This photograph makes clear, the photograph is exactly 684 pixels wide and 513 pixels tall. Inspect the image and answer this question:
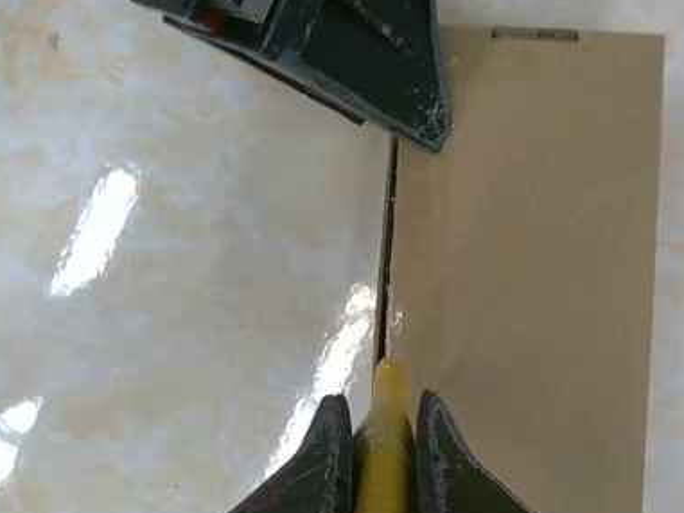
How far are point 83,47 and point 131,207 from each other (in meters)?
0.071

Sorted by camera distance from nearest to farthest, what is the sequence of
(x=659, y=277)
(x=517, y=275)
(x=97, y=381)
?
(x=517, y=275) → (x=659, y=277) → (x=97, y=381)

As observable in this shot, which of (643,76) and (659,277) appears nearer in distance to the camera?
(643,76)

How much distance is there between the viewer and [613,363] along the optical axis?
9.03 inches

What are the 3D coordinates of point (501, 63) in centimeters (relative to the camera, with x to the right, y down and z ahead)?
(5.6, -6.6, 24.5)

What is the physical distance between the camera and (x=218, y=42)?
0.213m

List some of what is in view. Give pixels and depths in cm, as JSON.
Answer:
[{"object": "express box", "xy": [537, 277], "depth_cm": 23.6}]

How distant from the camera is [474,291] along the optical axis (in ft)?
0.782

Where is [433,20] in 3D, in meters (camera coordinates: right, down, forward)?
(0.028, -0.072, 0.219)

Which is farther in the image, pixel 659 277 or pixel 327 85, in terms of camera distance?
pixel 659 277

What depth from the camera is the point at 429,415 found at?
5.12 inches

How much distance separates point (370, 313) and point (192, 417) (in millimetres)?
86

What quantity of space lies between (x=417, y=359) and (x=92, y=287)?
148mm

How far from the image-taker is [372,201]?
0.972 feet

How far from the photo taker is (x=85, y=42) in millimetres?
316

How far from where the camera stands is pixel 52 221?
1.019 ft

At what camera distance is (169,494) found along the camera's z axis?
0.294 meters

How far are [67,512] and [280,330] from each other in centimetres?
11.8
